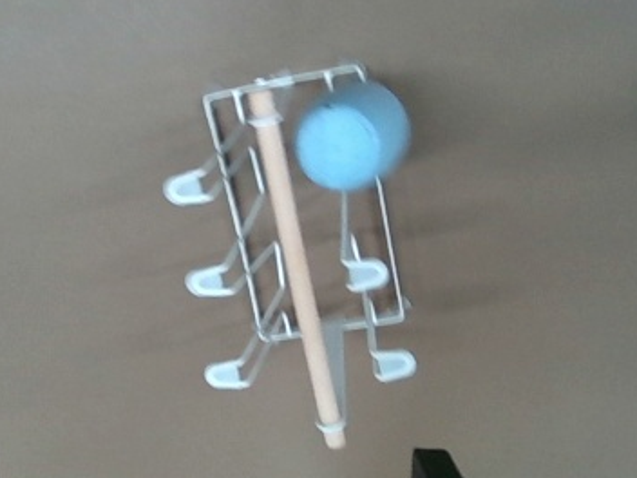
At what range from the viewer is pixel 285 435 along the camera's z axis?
705mm

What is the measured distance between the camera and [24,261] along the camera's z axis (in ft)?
2.125

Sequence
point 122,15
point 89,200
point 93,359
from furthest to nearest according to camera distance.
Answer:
point 93,359
point 89,200
point 122,15

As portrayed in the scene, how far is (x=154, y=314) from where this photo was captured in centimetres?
66.4

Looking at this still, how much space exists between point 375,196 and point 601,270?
0.209m

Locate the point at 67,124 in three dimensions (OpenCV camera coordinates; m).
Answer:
(-0.223, -0.102, 0.603)

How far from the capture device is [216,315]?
0.663 m

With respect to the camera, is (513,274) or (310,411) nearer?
(513,274)

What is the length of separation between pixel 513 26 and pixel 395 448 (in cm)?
40.7

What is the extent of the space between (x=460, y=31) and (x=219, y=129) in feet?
0.701

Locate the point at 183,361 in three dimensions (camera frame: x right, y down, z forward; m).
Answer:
(-0.133, 0.119, 0.679)

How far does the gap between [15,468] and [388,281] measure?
1.464 feet

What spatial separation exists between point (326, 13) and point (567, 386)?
0.406 meters

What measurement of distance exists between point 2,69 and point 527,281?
0.501 meters

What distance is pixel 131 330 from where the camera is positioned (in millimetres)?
670

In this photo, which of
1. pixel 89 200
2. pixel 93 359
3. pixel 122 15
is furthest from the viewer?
pixel 93 359

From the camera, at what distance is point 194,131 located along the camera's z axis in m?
0.605

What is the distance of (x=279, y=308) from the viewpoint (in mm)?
658

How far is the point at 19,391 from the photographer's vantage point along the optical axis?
0.695 meters

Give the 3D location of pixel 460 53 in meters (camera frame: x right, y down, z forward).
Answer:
(0.114, -0.151, 0.581)

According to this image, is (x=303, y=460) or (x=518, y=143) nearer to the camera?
(x=518, y=143)

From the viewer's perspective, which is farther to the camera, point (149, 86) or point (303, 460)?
point (303, 460)

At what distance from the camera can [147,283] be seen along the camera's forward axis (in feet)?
2.142
